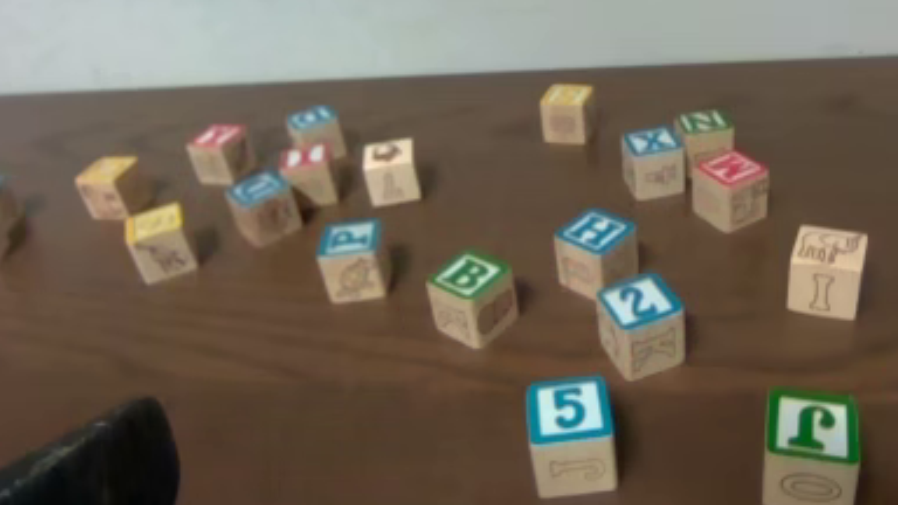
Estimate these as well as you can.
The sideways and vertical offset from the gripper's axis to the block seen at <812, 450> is 0.09m to the right and 0.11m down.
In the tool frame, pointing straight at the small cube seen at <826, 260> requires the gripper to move down.
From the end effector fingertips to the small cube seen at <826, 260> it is 0.27m.
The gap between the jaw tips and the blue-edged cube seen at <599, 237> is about 0.27m.
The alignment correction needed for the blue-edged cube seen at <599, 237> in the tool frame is 0.03m to the right and 0.10m down.
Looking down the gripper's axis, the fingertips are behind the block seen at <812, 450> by 0.12m.
